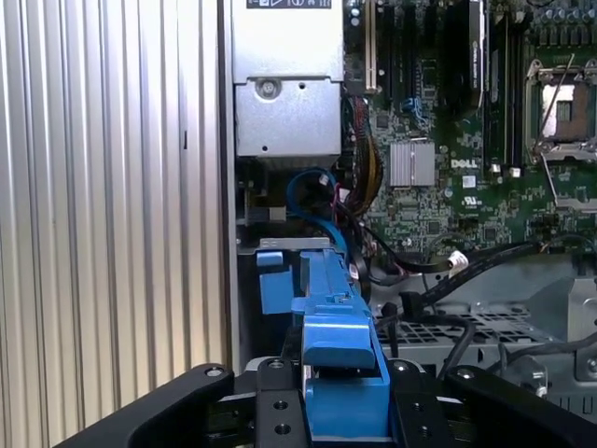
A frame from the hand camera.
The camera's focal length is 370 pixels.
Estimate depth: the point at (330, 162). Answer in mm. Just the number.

254

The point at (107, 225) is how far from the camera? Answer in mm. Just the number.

383

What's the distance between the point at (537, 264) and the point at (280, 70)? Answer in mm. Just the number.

338

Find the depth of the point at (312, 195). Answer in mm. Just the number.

309

